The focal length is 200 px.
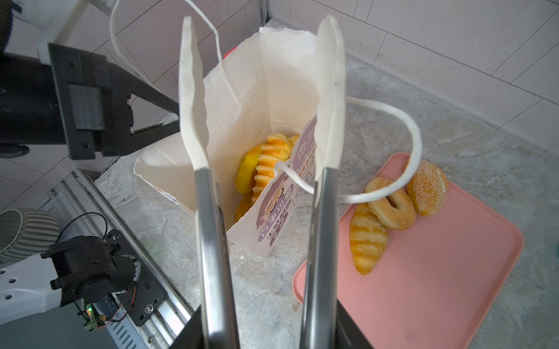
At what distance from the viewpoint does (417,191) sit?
381 mm

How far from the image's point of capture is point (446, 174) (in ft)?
1.404

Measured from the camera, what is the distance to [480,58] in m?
0.410

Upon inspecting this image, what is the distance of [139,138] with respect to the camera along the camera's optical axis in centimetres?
17.9

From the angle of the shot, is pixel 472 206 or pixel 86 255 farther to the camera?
pixel 472 206

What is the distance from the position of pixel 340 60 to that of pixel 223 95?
181mm

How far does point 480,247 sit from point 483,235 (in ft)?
0.077

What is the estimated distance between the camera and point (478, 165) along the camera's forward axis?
427 mm

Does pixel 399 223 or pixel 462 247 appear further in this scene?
pixel 462 247

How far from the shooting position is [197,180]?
0.244 feet

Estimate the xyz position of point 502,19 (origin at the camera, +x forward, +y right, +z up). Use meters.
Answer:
(0.358, 0.419, 0.287)

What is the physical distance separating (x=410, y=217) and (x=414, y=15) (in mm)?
415

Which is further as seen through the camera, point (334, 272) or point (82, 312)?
point (82, 312)

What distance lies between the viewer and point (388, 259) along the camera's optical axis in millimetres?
380

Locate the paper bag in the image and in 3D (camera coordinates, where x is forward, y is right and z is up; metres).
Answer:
(251, 90), at (0.270, -0.025, 0.126)

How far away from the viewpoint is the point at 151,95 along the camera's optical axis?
17.7 centimetres

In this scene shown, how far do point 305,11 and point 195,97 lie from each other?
69.0 cm

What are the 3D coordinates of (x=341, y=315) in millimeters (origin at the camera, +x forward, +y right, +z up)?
(70, 26, -42)
